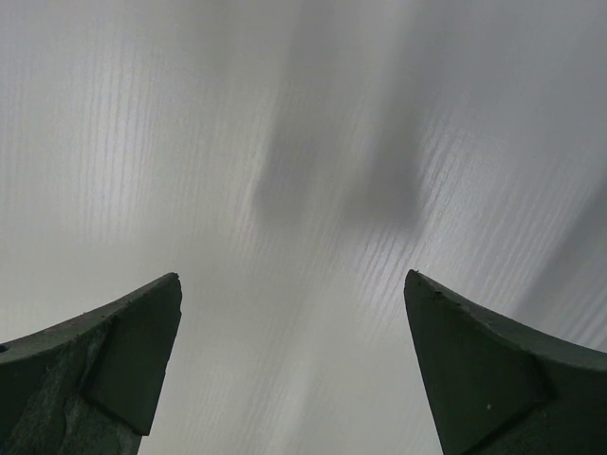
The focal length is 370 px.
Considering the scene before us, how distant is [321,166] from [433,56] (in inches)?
2.83

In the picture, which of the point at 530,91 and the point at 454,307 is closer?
the point at 454,307

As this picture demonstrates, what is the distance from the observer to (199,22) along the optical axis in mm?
174

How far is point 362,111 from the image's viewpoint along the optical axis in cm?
17.9

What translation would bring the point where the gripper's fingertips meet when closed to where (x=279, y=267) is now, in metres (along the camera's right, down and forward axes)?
(-0.010, 0.001, 0.064)

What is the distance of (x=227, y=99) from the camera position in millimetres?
185

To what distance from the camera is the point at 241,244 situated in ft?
0.692

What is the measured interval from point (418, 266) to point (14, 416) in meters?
0.180

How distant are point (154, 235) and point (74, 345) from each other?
14.5 centimetres

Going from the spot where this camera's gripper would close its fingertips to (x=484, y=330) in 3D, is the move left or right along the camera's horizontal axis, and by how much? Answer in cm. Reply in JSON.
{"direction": "right", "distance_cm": 4.7}

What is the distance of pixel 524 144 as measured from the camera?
175 millimetres

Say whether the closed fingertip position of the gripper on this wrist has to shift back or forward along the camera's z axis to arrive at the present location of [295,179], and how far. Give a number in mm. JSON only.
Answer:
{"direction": "forward", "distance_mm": 46}

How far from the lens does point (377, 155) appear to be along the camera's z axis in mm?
185

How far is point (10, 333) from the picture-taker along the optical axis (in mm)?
256

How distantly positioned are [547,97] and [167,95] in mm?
182

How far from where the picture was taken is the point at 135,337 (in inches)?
4.12

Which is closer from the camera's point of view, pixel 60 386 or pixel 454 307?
pixel 60 386

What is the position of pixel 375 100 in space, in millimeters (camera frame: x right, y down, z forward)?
(34, -62, 177)

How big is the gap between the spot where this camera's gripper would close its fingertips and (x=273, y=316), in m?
0.083

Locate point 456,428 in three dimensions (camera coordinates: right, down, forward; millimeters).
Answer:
(42, 55, 102)

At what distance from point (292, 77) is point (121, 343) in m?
0.138

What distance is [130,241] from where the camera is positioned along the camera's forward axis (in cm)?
21.9

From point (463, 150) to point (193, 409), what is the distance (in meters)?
0.240

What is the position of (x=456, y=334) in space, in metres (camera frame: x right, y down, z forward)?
(0.042, 0.029, 0.102)

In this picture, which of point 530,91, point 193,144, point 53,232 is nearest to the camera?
point 530,91

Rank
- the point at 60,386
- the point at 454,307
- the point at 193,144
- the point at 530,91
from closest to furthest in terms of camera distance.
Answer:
the point at 60,386
the point at 454,307
the point at 530,91
the point at 193,144

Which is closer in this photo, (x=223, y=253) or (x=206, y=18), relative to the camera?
(x=206, y=18)
